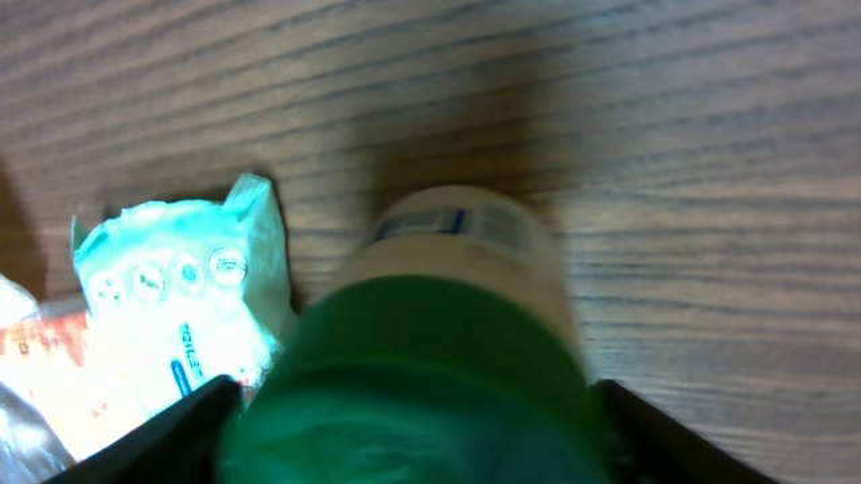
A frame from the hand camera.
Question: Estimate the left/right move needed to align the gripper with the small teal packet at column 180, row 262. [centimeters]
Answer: Roughly 7.7 cm to the left for the small teal packet at column 180, row 262.

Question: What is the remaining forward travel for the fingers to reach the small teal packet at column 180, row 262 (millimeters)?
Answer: That'd be 48 mm.

